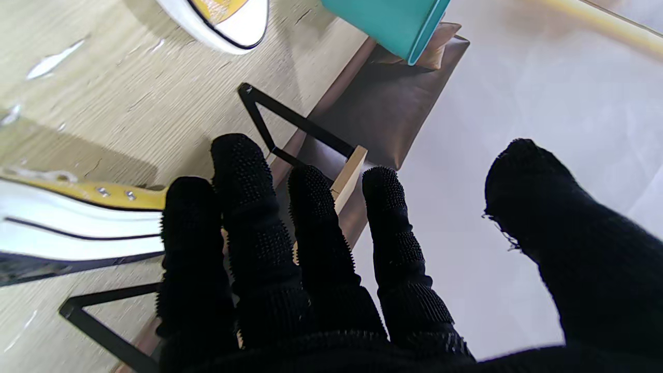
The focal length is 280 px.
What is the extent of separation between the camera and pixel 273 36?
33.0 cm

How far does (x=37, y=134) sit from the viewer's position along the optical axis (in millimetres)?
168

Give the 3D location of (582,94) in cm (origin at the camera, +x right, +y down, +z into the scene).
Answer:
(52.5, -19.4, 60.1)

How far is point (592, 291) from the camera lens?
5.5cm

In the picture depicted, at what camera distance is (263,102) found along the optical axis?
1.051 ft

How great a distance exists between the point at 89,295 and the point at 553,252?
38.6cm

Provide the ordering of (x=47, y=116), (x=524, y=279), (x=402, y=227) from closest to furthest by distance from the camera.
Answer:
(x=402, y=227) → (x=47, y=116) → (x=524, y=279)

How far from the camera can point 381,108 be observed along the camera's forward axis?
60.1 cm

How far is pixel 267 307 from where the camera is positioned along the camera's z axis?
0.07 m

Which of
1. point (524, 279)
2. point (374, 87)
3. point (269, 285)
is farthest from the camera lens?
point (374, 87)

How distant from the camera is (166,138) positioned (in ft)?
0.88

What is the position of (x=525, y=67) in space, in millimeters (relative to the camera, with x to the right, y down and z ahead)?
(421, -261, 631)

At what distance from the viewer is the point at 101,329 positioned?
0.835 ft

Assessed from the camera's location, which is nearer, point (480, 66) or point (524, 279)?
point (524, 279)

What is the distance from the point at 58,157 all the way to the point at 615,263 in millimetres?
277

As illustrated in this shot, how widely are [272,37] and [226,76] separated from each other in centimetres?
8.0

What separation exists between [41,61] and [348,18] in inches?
12.20

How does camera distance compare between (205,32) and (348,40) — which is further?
(348,40)

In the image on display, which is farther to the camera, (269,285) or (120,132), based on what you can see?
(120,132)

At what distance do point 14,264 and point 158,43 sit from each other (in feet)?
0.54

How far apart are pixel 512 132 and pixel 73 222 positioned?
2.178 feet

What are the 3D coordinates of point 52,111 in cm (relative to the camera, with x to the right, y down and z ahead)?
(-17.4, -4.4, 16.9)

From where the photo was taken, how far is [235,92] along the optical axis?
32.7 cm
